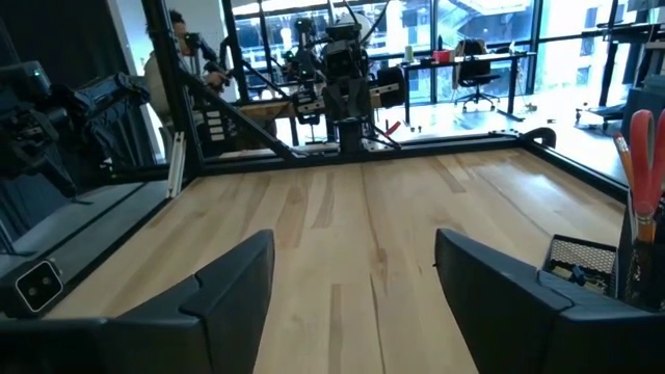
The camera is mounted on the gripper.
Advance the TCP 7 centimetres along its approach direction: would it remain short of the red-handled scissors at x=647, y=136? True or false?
True.

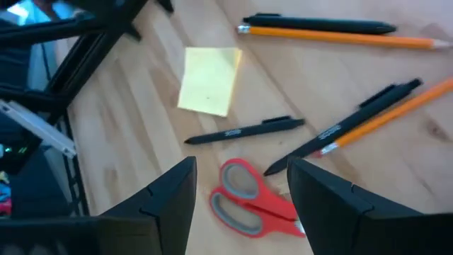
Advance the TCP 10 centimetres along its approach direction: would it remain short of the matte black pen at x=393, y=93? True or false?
False.

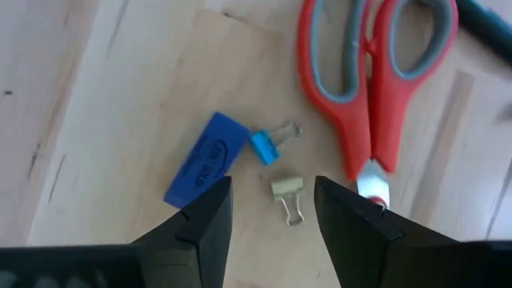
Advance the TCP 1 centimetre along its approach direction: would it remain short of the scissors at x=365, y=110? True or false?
True.

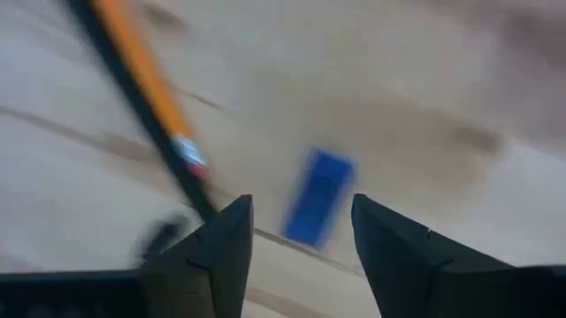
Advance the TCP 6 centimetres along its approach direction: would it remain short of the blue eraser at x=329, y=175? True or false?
False.

